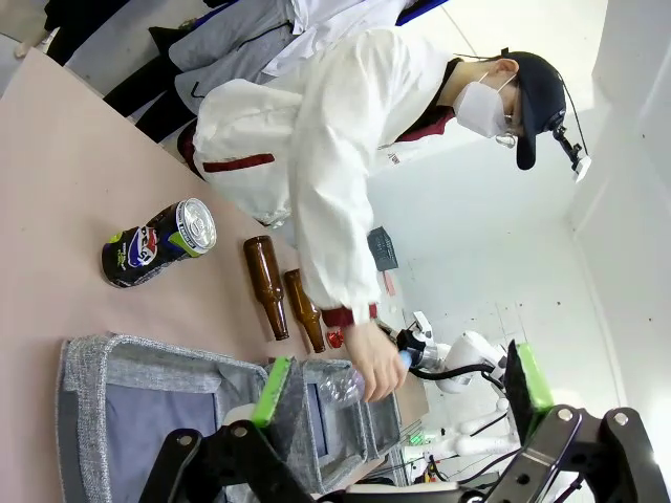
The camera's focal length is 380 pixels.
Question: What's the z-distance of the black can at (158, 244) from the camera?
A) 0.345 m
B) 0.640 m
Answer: A

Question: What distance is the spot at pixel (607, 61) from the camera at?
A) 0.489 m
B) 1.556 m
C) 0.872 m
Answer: B

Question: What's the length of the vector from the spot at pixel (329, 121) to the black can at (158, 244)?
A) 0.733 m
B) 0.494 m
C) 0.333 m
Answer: C

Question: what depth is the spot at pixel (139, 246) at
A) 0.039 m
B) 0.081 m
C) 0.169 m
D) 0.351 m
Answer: D

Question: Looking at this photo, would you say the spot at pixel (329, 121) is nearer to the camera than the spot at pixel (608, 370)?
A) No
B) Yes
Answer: B

